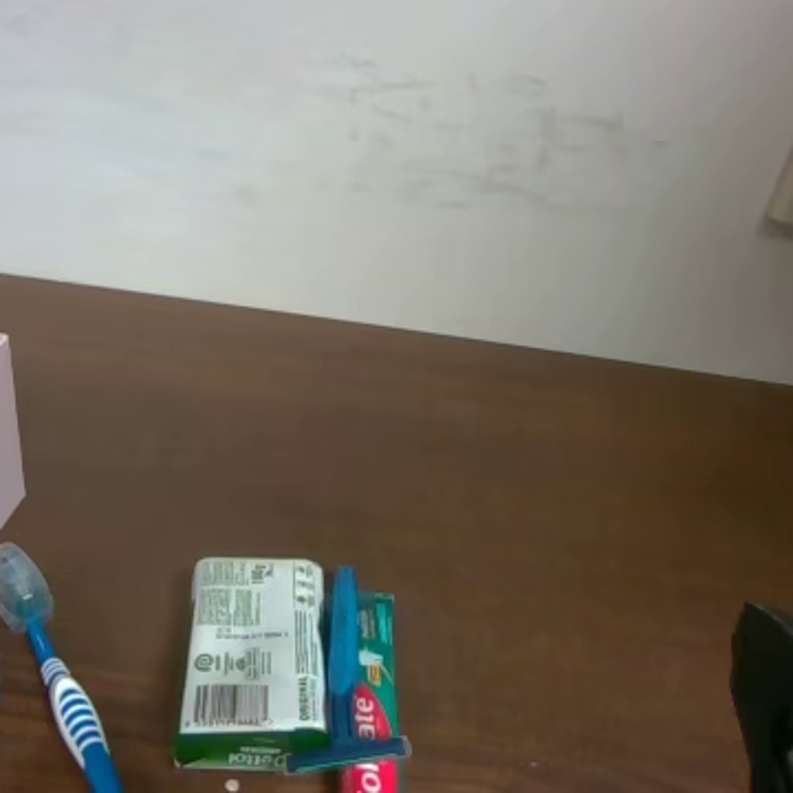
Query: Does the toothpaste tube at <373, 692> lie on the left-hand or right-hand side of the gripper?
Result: Right
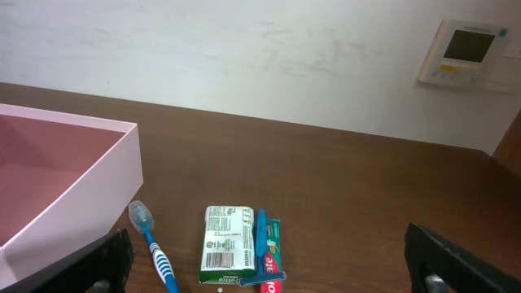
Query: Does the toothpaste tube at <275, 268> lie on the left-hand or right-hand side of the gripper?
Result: Right
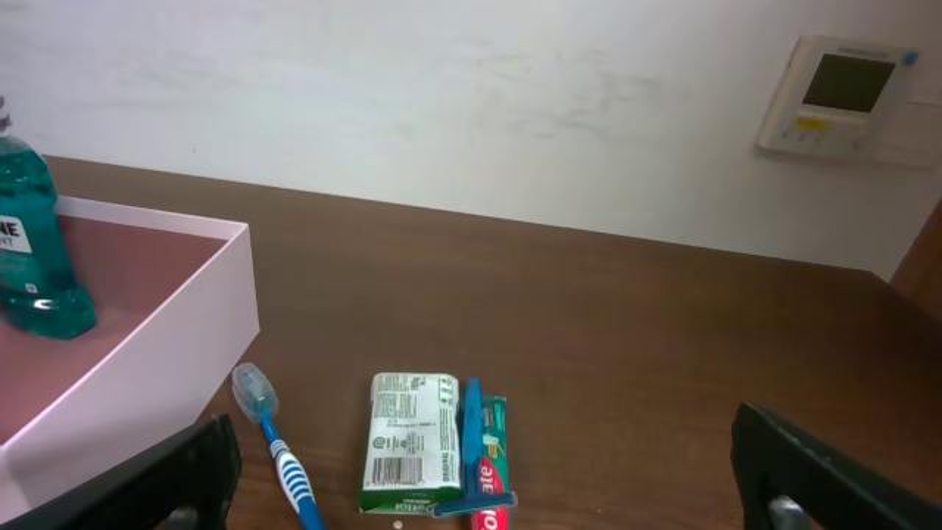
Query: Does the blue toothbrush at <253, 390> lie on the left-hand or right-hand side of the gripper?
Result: Left
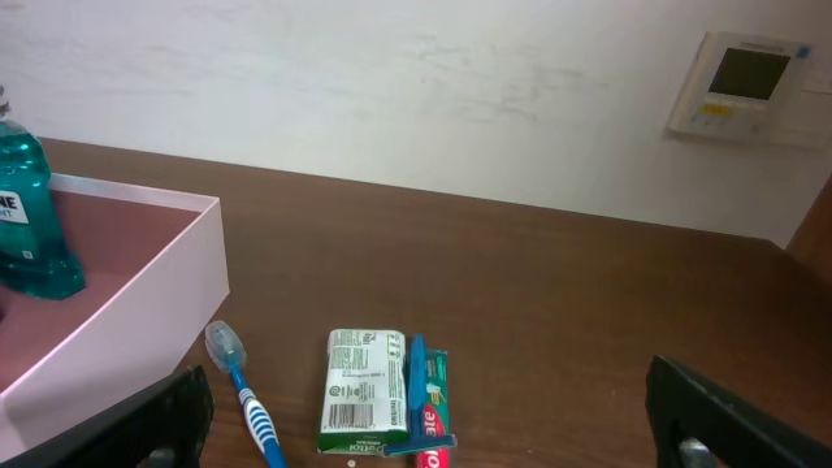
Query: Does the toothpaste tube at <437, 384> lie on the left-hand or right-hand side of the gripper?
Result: Right
